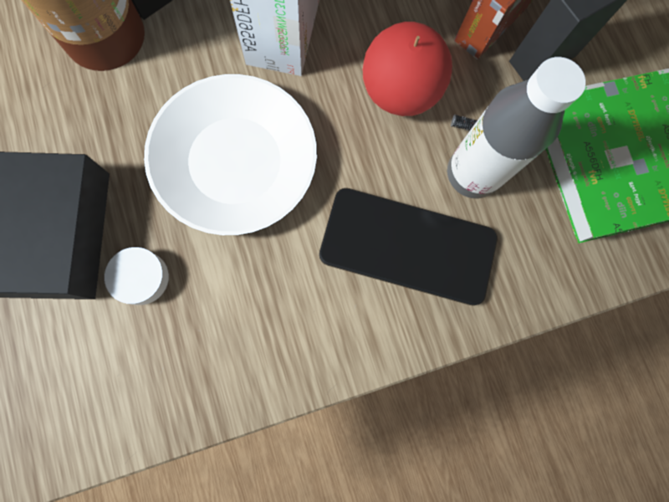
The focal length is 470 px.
> How far off is the cap at (x=136, y=276) from whoever took this picture?
[a] 38.8 centimeters
[b] 25.7 centimeters
[a] 38.8 centimeters
> Estimate the distance from the camera to the bottle at (x=515, y=128).
[a] 31.6 centimeters
[b] 18.2 centimeters
[a] 31.6 centimeters
> Is the plate at (x=230, y=154) less than 100 centimeters out from the lens?
[a] No
[b] Yes
[b] Yes
> Range to the phone at (x=409, y=246)?
[a] 61.5 centimeters
[b] 41.4 centimeters
[b] 41.4 centimeters
> how far away is the plate at (x=230, y=154) from the phone at (x=409, y=246)
[a] 18.1 centimeters
[b] 9.3 centimeters
[a] 18.1 centimeters
